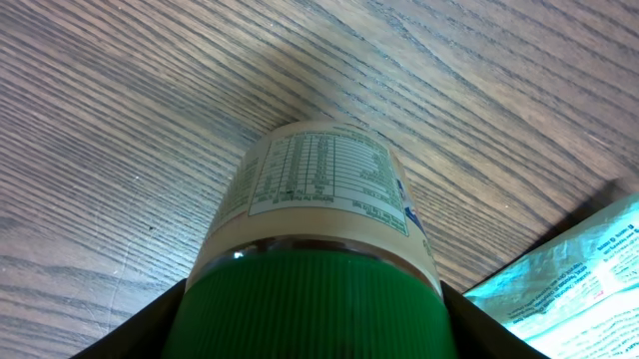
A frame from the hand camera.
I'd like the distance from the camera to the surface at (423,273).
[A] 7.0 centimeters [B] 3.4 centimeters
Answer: [A]
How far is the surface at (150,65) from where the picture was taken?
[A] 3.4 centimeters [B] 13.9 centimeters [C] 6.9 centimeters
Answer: [B]
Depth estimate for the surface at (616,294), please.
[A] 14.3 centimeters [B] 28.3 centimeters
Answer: [A]
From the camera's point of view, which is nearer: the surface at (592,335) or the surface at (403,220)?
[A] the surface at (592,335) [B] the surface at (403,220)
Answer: [B]
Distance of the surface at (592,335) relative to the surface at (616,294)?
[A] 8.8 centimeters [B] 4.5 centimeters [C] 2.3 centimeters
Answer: [C]
